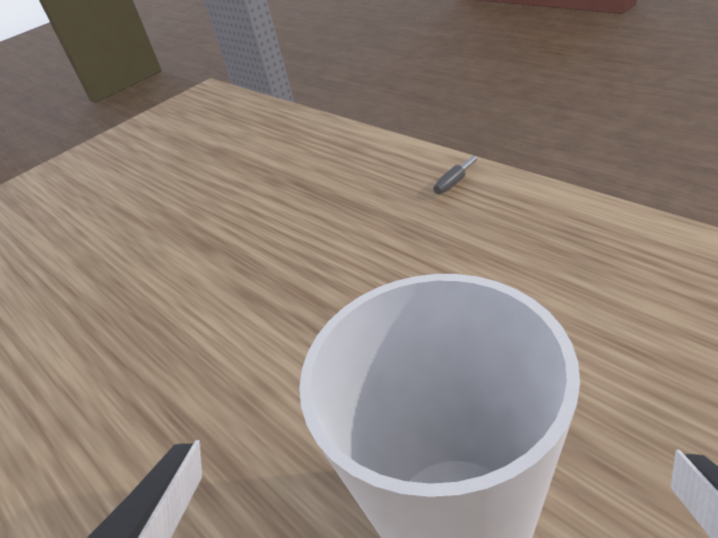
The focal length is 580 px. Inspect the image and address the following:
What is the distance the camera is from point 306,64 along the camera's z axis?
8.331 ft

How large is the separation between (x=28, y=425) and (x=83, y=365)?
39 mm

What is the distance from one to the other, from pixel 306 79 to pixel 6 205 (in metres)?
2.086

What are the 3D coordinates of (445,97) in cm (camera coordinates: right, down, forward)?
(30.5, -60.7, 205.9)

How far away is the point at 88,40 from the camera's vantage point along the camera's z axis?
2533mm

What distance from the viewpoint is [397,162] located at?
15.86 inches

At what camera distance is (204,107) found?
1.768 ft

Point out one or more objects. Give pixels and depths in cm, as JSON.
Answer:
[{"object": "plug", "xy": [453, 176], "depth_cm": 36.2}, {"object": "cup", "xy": [443, 405], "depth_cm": 20.7}]

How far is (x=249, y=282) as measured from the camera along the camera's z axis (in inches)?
13.13

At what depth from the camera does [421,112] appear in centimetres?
200.7

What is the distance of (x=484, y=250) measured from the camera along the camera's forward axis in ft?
1.042

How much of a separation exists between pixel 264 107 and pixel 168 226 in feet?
0.564

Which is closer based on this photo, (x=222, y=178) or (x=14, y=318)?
(x=14, y=318)

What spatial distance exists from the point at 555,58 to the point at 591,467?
2190 mm

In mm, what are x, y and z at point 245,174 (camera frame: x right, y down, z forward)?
(-83, -69, 429)

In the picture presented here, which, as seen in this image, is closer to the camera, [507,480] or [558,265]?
[507,480]

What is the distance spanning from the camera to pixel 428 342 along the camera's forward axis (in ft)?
0.626

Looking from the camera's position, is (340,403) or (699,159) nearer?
(340,403)
